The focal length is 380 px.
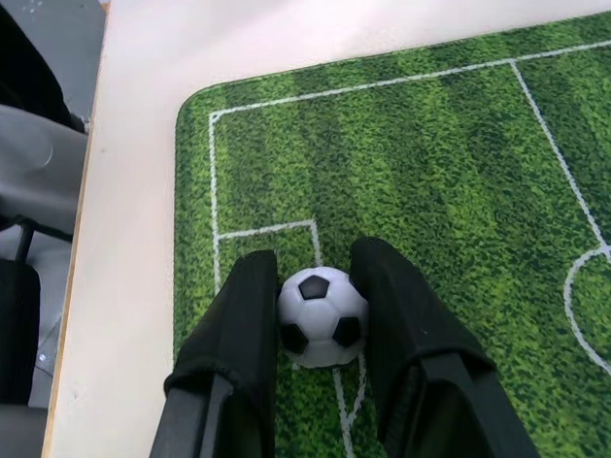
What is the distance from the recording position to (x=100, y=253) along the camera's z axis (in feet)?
0.417

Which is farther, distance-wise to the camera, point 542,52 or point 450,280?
point 542,52

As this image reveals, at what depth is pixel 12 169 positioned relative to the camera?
31.3cm

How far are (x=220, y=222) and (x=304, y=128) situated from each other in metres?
0.042

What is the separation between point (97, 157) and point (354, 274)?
0.370 ft

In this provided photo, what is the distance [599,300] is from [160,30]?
196mm

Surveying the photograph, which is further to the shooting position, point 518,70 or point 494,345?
point 518,70

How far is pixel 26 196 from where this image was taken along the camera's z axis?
1.094 feet

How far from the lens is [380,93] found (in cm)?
13.2

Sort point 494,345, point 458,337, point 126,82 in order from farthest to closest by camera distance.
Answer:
point 126,82
point 494,345
point 458,337

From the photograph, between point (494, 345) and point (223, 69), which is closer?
point (494, 345)

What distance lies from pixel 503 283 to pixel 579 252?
2.2cm

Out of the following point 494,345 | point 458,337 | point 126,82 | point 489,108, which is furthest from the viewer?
point 126,82

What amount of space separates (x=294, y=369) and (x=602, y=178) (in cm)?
10.3

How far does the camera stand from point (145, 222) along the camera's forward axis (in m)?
0.130

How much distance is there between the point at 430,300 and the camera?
69 mm

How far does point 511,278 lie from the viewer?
102mm

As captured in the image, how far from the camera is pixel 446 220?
111 millimetres

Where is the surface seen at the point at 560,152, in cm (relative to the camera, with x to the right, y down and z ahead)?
(7.7, -2.3, 11.6)

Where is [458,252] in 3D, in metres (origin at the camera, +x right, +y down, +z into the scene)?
(0.042, 0.007, 0.106)

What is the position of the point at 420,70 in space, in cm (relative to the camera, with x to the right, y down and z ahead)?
(4.0, -5.6, 13.5)

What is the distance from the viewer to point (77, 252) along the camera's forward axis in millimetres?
126

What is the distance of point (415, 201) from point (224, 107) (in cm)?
7.4
